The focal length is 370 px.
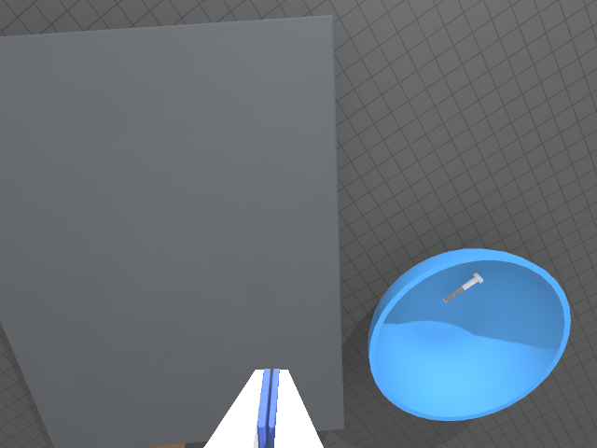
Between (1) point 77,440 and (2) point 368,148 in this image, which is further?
(1) point 77,440

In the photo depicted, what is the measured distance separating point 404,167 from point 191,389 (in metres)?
0.17

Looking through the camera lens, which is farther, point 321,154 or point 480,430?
point 480,430

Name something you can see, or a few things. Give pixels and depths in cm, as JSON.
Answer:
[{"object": "bowl", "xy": [467, 334], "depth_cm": 21.8}, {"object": "bolt", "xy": [465, 287], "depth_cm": 20.0}, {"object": "box", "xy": [170, 224], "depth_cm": 16.7}]

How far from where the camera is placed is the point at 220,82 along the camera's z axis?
14.6 cm

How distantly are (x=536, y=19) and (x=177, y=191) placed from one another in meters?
0.18

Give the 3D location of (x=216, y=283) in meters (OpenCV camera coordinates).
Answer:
(-0.040, 0.029, 0.178)

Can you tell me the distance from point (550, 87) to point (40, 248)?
250mm

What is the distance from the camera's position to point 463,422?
0.25m

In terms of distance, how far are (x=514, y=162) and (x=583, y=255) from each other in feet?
0.24

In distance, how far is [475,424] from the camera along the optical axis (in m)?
0.25

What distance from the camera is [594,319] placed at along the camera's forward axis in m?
0.22

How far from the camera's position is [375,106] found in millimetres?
173

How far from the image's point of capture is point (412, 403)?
0.20m

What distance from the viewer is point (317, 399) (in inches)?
8.21

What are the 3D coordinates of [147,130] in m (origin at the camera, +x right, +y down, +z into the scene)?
(-0.062, -0.039, 0.151)

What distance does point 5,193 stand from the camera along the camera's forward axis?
0.16 meters

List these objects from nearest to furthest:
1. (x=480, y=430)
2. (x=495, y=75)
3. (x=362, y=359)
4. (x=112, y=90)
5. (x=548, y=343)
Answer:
(x=112, y=90)
(x=495, y=75)
(x=548, y=343)
(x=362, y=359)
(x=480, y=430)
